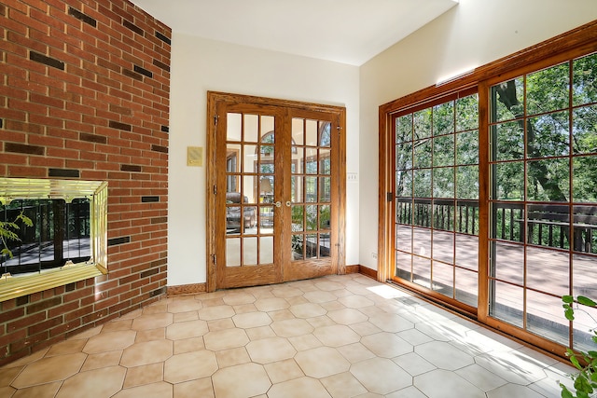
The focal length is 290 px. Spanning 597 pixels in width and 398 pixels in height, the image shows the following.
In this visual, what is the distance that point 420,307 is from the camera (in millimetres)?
2900

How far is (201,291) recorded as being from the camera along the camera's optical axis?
3.26 metres

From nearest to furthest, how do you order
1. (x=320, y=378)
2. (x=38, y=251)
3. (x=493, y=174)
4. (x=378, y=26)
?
(x=320, y=378) → (x=38, y=251) → (x=493, y=174) → (x=378, y=26)

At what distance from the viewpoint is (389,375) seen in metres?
1.81

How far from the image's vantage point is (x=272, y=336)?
7.54 feet

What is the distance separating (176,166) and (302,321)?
2033 mm

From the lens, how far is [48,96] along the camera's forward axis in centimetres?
213

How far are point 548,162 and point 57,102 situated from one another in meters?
3.71

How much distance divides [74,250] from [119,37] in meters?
1.87

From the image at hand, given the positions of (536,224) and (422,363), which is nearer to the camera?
(422,363)

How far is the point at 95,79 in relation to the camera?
243 cm

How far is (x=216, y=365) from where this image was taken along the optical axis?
6.23 ft

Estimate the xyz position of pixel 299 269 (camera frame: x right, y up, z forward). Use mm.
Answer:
(18, -895, 3709)

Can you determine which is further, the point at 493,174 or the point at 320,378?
the point at 493,174

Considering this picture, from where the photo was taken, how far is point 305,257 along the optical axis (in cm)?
377

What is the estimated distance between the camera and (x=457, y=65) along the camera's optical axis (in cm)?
269

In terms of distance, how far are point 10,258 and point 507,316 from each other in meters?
3.81

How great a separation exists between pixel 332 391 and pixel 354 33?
10.8ft

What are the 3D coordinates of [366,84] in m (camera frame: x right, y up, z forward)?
(0.90, 1.52, 3.89)

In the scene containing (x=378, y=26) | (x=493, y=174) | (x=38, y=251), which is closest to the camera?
(x=38, y=251)

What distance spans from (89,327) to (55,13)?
2.43m

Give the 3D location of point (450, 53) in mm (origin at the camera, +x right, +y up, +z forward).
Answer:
(1424, 1367, 2760)
